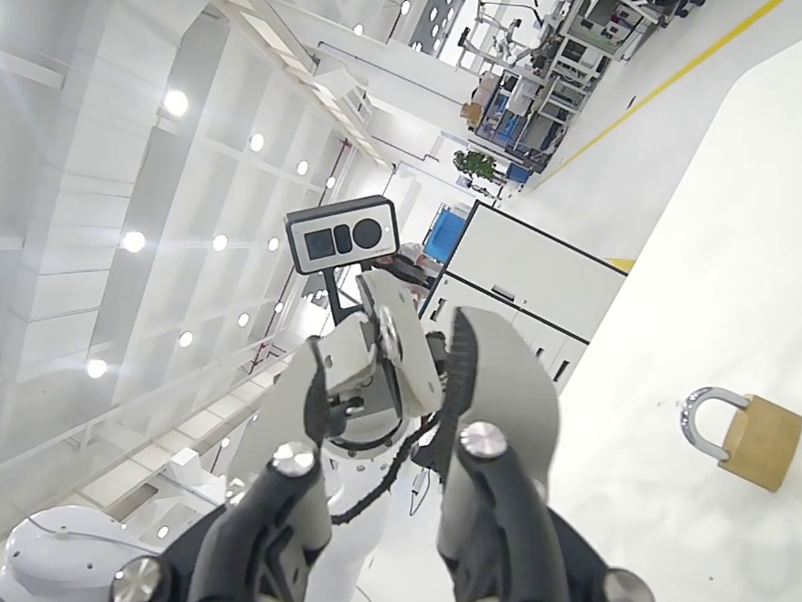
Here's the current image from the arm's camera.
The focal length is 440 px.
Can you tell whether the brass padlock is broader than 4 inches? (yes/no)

No

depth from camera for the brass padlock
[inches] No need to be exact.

9

